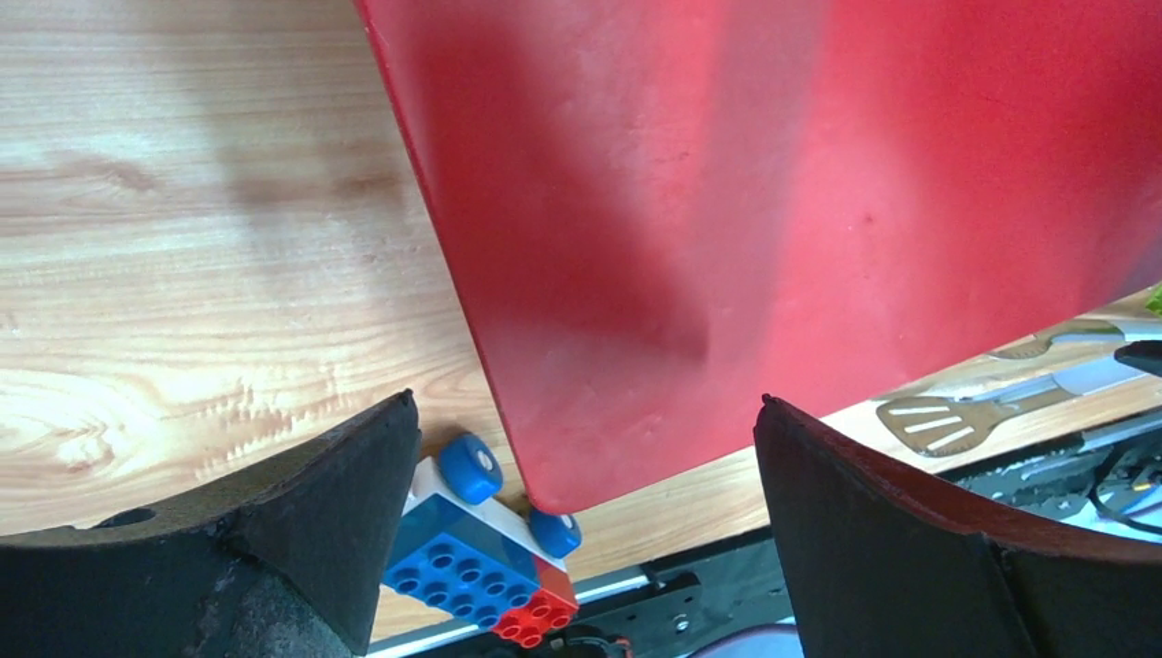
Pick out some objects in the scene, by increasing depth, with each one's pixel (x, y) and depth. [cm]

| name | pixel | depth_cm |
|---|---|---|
| red cutting board | [654, 220] | 12.9 |
| toy brick vehicle | [458, 550] | 21.6 |
| slotted spatula | [936, 427] | 33.4 |

